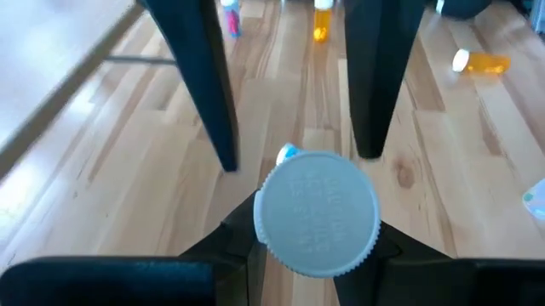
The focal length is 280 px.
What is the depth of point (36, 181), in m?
0.298
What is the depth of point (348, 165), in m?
0.065
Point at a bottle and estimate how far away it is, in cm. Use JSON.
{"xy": [320, 22], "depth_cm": 42.5}
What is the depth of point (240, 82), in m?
0.389
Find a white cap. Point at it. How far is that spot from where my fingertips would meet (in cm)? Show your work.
Where the fingertips would meet: pixel (299, 203), depth ≈ 11.0 cm
White cap: pixel (317, 213), depth ≈ 6.1 cm
Forward = object depth − fingertip depth = 6.1 − 11.0 = -4.9 cm
Right of the fingertips ≈ -0.1 cm
Down from the fingertips ≈ -0.6 cm
Distance = √(forward² + right² + down²) = √((-4.9)² + (-0.1)² + (-0.6)²) = 4.9 cm
